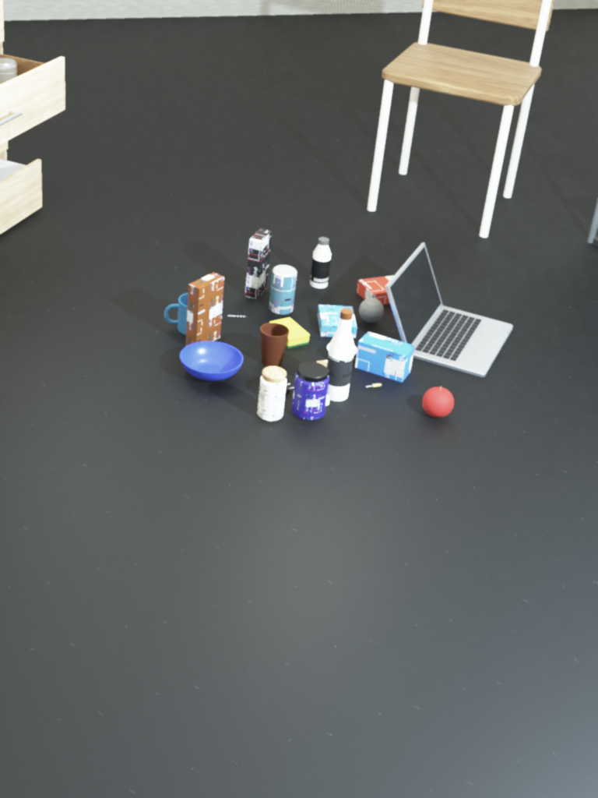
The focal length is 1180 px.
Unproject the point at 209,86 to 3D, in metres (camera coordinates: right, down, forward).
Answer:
(-0.366, -1.270, 4.792)

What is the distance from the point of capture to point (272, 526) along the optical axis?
7.931ft

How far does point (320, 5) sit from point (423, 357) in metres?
3.44

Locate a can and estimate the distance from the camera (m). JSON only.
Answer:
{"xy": [283, 289], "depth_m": 3.150}

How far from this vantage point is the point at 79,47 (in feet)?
16.63

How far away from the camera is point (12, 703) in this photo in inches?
76.94

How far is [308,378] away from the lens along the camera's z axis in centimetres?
270.3

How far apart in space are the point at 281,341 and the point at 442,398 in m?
0.43

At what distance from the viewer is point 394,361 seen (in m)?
2.94

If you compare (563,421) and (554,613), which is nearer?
(554,613)

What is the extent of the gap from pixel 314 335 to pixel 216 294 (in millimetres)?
309

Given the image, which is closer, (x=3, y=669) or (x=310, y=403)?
(x=3, y=669)

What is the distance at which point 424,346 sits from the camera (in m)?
3.10

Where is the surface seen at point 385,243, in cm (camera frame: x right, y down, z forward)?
(27.0, -48.3, 365.8)

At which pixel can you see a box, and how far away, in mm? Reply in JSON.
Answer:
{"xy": [385, 356], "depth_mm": 2941}

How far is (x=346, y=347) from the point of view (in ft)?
9.11

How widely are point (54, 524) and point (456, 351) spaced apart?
1226 mm

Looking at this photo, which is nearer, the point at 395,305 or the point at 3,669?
the point at 3,669

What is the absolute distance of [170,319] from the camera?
3054 mm
